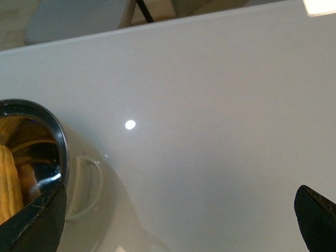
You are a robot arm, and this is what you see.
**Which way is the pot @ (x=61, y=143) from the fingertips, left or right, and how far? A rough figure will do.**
12 cm left.

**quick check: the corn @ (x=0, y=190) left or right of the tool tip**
Left.

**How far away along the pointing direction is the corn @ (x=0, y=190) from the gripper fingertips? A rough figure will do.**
Approx. 20 cm.

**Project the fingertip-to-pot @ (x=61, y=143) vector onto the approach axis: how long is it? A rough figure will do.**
Approx. 19 cm.

